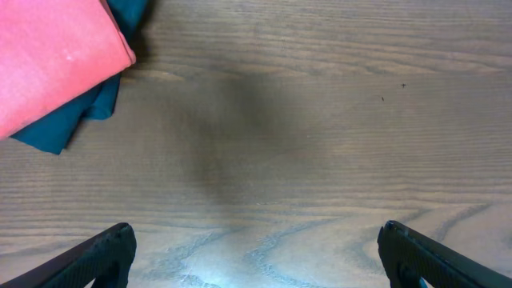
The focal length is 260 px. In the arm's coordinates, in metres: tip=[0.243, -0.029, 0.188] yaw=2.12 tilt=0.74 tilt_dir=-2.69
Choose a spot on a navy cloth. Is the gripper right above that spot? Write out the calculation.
Navy cloth: at (46, 134)
Spot straight below the gripper: (239, 225)
Offset right in the picture ~ -0.195 m
Offset up in the picture ~ 0.084 m
Picture right, in the arm's axes = (cos(yaw), sin(yaw)) = (cos(2.12), sin(2.12)) = (-0.522, 0.853)
Picture up, in the arm's axes = (-sin(yaw), cos(yaw)) = (-0.853, -0.522)
Move = offset right * picture right + offset up * picture up = -0.195 * (-0.522, 0.853) + 0.084 * (-0.853, -0.522) = (0.030, -0.210) m
New position = tip + move = (0.243, -0.029) + (0.030, -0.210) = (0.273, -0.239) m
Length of the move = sqrt(0.030**2 + (-0.210)**2) = 0.212 m
Lined up (within 0.02 m)? 0.212 >= 0.02, so no
